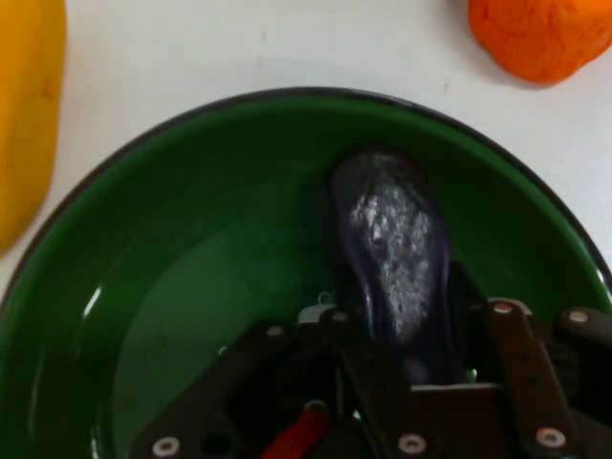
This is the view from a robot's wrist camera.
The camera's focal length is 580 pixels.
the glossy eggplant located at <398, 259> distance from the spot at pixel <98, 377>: 0.12 metres.
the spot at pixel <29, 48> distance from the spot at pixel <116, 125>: 0.04 metres.
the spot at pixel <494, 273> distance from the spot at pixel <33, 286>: 0.16 metres.
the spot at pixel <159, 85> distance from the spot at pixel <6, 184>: 0.07 metres.
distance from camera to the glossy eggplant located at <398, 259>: 0.18 metres.
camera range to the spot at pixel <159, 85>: 0.24 metres.
